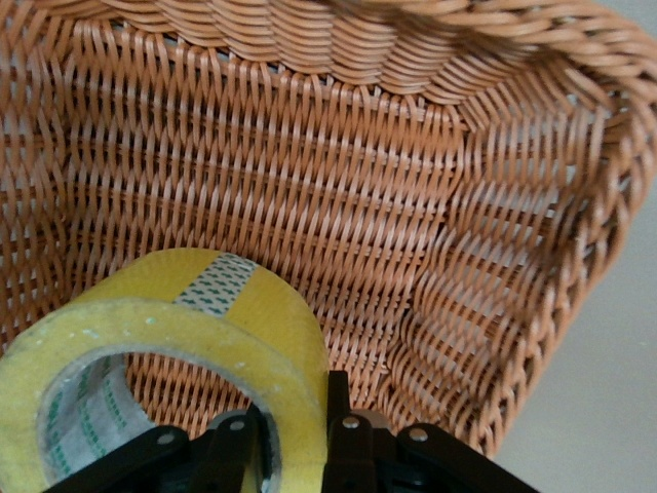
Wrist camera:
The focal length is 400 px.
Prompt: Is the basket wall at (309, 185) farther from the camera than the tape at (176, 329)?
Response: Yes

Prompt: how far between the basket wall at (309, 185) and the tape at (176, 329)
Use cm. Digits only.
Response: 9.3

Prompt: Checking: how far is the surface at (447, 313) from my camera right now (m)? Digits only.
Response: 0.181

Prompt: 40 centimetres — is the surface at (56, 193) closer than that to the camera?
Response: Yes

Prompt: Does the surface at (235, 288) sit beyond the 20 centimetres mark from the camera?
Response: No

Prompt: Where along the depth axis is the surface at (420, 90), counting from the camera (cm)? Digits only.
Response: 15.8

